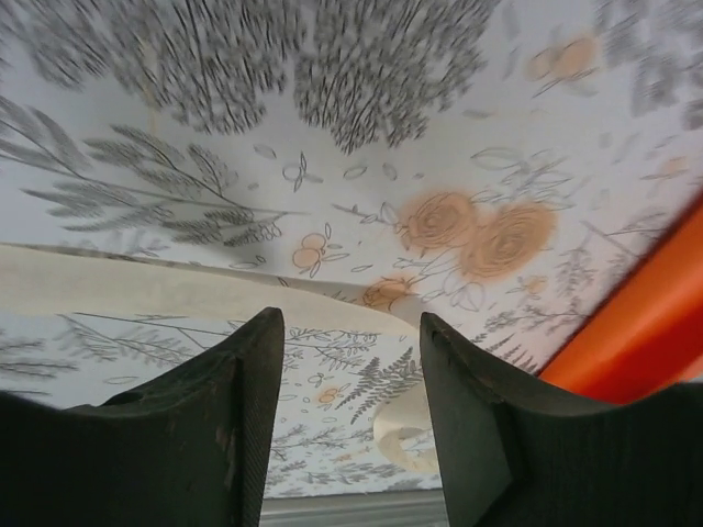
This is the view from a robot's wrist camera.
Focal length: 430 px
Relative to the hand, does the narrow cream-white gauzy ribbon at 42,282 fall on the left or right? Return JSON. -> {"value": "left"}
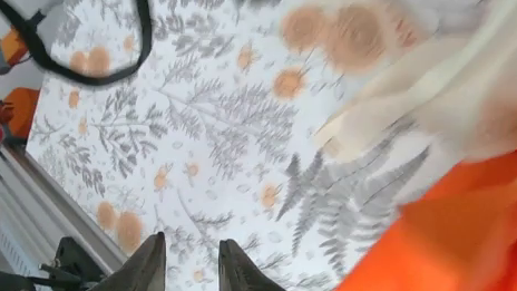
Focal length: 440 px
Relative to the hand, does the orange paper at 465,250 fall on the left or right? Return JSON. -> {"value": "right"}
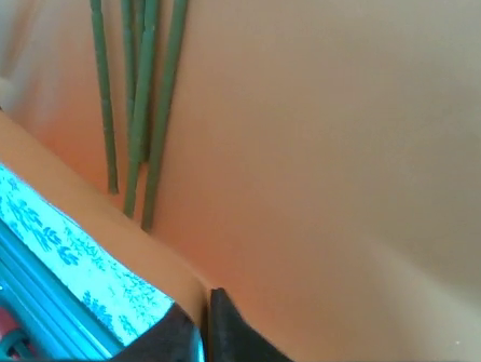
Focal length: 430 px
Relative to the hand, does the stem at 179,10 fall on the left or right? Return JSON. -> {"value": "left"}
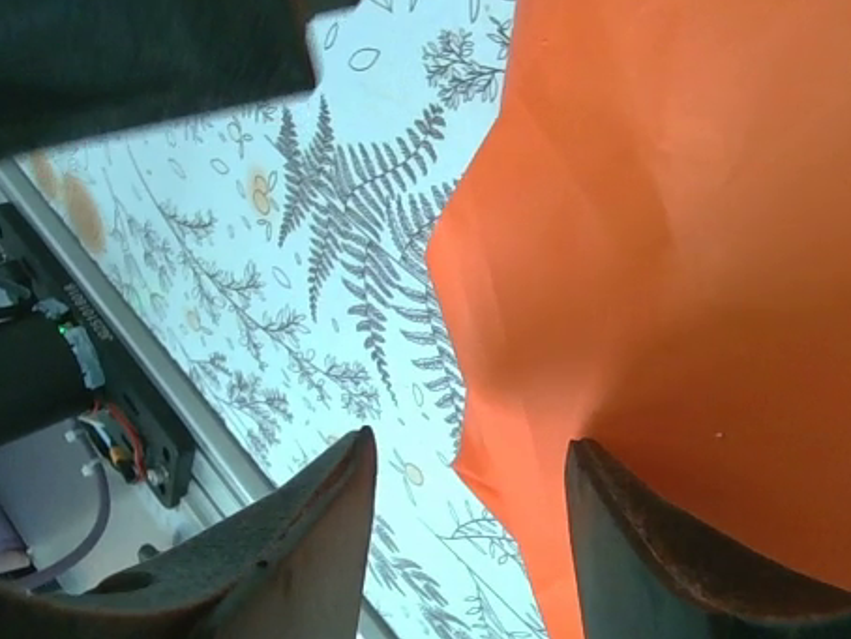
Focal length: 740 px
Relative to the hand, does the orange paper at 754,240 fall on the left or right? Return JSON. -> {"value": "right"}
